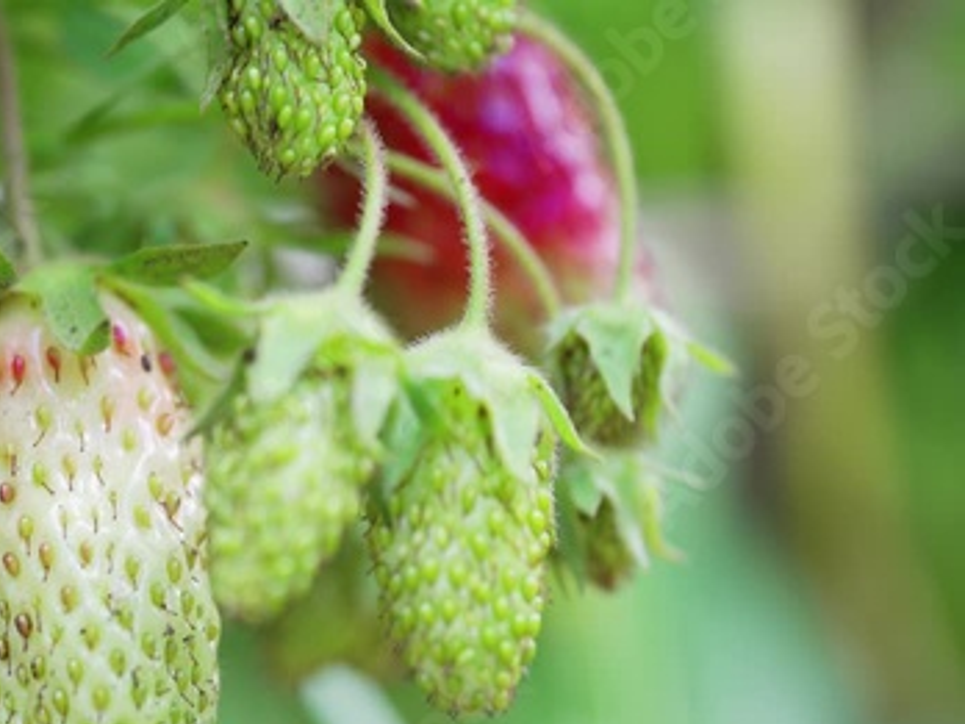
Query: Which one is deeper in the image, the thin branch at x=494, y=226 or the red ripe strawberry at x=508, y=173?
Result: the red ripe strawberry
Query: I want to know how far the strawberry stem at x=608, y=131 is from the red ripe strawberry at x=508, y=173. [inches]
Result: 1.3 inches
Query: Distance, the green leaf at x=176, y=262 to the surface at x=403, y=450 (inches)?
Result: 0.6 inches
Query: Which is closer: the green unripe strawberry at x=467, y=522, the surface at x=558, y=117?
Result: the green unripe strawberry at x=467, y=522
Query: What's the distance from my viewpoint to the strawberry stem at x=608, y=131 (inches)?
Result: 7.6 inches
